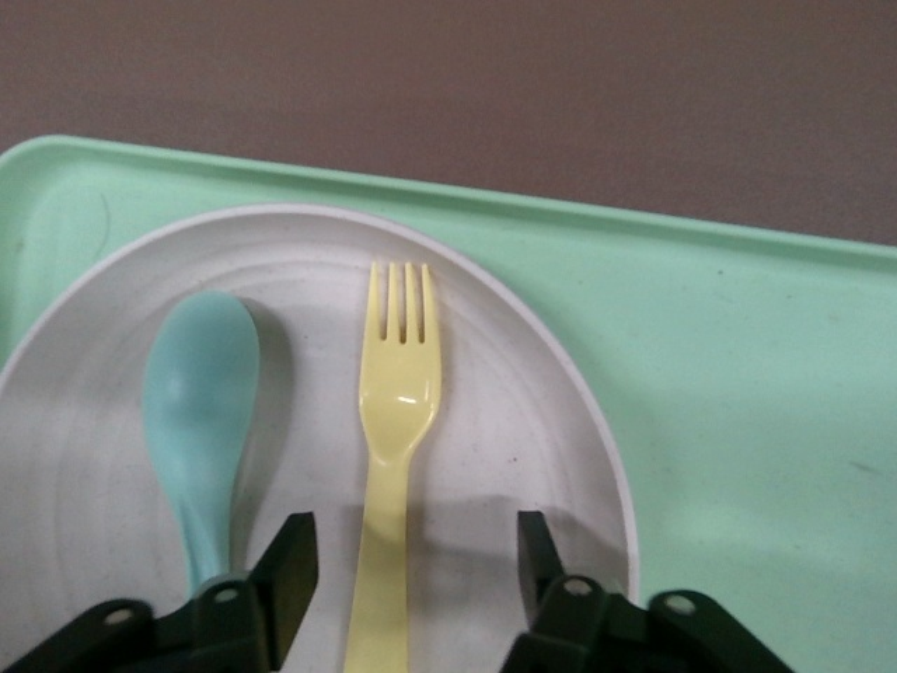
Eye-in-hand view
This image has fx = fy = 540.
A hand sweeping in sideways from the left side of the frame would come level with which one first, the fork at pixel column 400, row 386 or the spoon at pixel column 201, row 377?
the spoon
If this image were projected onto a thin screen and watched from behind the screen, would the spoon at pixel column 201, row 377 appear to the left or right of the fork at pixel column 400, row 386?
right
